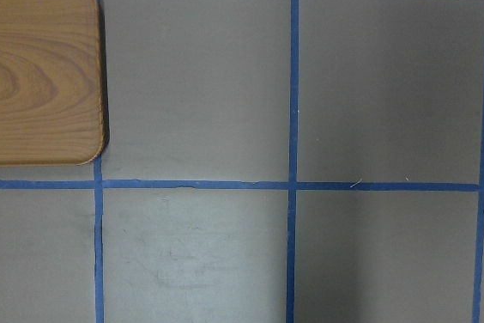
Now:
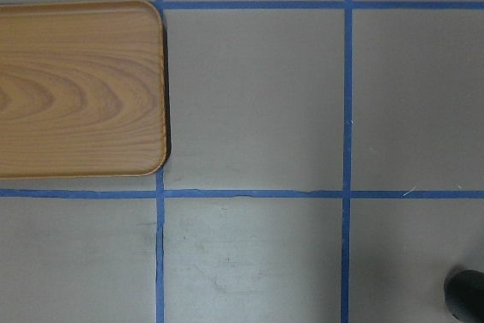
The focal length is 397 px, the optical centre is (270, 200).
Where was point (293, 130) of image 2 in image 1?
[238, 118]
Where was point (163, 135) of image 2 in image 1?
[100, 122]
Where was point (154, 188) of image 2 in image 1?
[91, 178]
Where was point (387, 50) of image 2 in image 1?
[334, 36]
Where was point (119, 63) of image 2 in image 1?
[53, 45]
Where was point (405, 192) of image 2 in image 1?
[352, 184]
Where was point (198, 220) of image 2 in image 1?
[139, 212]
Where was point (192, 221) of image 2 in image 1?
[132, 213]
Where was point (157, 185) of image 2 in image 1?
[95, 175]
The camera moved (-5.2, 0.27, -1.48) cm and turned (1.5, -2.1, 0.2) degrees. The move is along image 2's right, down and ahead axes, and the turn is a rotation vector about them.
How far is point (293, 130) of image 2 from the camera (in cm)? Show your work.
Match in image 1: (238, 118)
Lens distortion: small
Corrected for the turn = (238, 118) rotated by (-1.5, 2.1, -0.2) degrees = (252, 129)
Disparity in x = 252 - 293 = -41 px
Pixels from centre = 252 - 270 = -18 px
Depth = (focal length * move right - pixels from centre * move ahead) / disparity = (397 * (-5.2) - (-18) * (-1.48)) / (-41) = (-2064.4 - 26.64) / (-41) = -2091.04 / (-41) = 51.0 cm
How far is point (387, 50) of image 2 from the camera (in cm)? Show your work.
Match in image 1: (334, 36)
Lens distortion: small
Corrected for the turn = (334, 36) rotated by (-1.5, 2.1, -0.2) degrees = (348, 47)
Disparity in x = 348 - 387 = -39 px
Pixels from centre = 348 - 270 = 78 px
Depth = (focal length * move right - pixels from centre * move ahead) / disparity = (397 * (-5.2) - 78 * (-1.48)) / (-39) = (-2064.4 - (-115.44)) / (-39) = -1948.96 / (-39) = 50.0 cm
